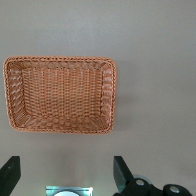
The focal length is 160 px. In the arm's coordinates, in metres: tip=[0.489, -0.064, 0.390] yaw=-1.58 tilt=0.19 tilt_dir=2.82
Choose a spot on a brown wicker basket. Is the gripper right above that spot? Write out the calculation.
Brown wicker basket: at (60, 58)
Where the gripper would land: (81, 86)
Error right in the picture ≈ -0.058 m
Error up in the picture ≈ 0.095 m
Picture right, in the arm's axes = (cos(yaw), sin(yaw)) = (cos(-1.58), sin(-1.58)) = (-0.009, -1.000)
Picture up, in the arm's axes = (-sin(yaw), cos(yaw)) = (1.000, -0.009)
Move = error right × picture right + error up × picture up = -0.058 × (-0.009, -1.000) + 0.095 × (1.000, -0.009) = (0.096, 0.057) m
Target = tip + move = (0.489, -0.064) + (0.096, 0.057) = (0.585, -0.007) m
Distance to move = √(0.096² + 0.057²) = 0.112 m
Lined up (within 0.02 m)? 0.112 ≥ 0.02, so no
